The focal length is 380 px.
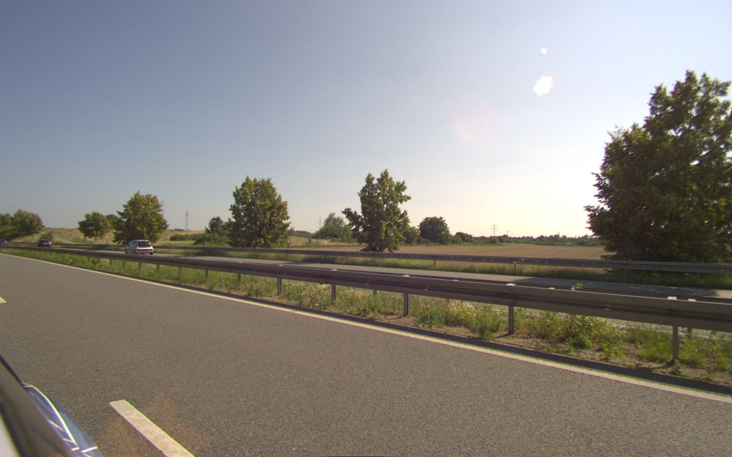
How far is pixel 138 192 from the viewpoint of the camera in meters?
56.3

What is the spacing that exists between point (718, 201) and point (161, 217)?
198ft

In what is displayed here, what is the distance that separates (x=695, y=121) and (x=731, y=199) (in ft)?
10.3

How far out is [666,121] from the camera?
48.9 ft

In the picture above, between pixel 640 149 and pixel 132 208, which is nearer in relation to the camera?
pixel 640 149

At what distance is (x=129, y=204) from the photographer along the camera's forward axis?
54116mm

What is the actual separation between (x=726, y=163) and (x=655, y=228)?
3323 millimetres

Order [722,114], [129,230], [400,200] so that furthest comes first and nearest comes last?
[129,230]
[400,200]
[722,114]

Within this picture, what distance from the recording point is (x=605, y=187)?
1642 centimetres

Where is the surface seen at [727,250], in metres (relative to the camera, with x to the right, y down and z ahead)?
(13.65, 0.84, 14.15)

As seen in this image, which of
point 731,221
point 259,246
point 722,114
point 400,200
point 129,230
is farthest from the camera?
point 129,230

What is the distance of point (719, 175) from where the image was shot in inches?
525

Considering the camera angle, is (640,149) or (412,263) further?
(412,263)

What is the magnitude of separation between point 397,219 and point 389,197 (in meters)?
1.61

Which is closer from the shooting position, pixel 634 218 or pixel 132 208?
pixel 634 218

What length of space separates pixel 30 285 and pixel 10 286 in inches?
18.4

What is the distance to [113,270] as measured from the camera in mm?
16594

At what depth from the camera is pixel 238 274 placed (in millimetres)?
11223

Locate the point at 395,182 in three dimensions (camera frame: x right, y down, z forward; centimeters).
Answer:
(242, -304, 2652)

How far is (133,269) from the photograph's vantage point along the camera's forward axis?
17035 mm

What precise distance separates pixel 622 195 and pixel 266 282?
44.1ft

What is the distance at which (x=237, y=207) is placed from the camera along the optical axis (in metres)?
35.9

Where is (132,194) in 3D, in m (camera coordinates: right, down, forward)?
(-33.37, -4.60, 55.82)
